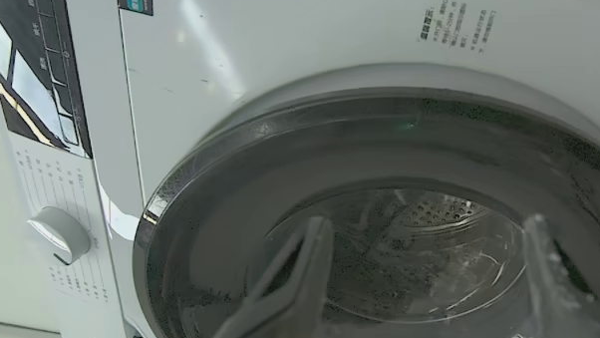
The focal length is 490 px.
Is the spot at pixel (421, 58) at a shallower depth than the spot at pixel (101, 131)? Answer: yes
Depth check: is the spot at pixel (147, 244) in front of the spot at pixel (63, 121) from the camera's point of view? Answer: yes
What is the Euclidean distance between the spot at pixel (68, 139) and the spot at pixel (257, 45)? A rough figure will do. Answer: 215 millimeters
If I'm looking through this camera, how far away is the spot at pixel (68, 139)? A rough figure will do. Answer: 500 millimeters
